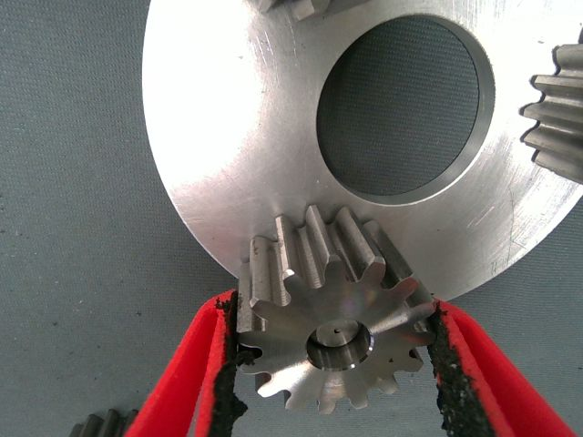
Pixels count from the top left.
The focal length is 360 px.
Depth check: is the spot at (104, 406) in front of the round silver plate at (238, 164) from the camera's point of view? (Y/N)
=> N
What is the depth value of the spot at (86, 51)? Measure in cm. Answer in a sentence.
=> Along the camera's viewing axis, the spot at (86, 51) is 8.3cm out.
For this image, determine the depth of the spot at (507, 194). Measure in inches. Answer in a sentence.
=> In camera coordinates, the spot at (507, 194) has a depth of 4.3in.
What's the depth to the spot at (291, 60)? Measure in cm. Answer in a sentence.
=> In this image, the depth of the spot at (291, 60) is roughly 8.3cm.
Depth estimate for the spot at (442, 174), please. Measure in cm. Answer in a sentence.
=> Measured from the camera, the spot at (442, 174) is 11.0cm away.
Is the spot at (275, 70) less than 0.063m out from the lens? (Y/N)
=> N
